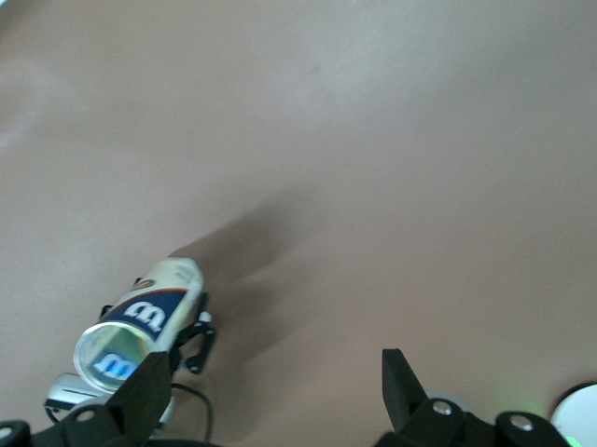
**To get my fingers lined up with the can, which way and how far do I move sideways, in inches? Digits only. Count right as positive.**
-5.4

**Does the TCP fall short of the can after 2.8 inches along its heading? (Y/N)**
Y

